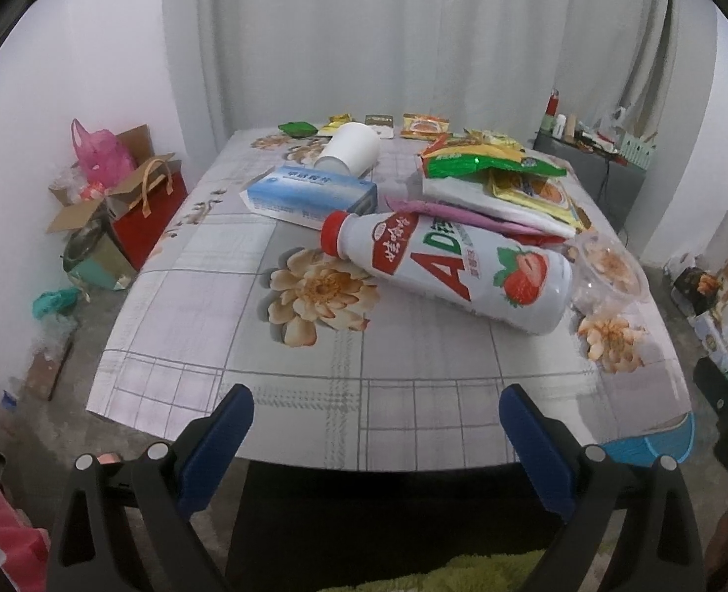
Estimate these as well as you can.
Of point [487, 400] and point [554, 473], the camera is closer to point [554, 473].
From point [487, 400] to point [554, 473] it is 13.1 centimeters.
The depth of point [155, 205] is 88.4 centimeters.
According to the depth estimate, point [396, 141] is 49.3 centimeters from the camera.
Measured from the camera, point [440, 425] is 17.4 centimeters away.
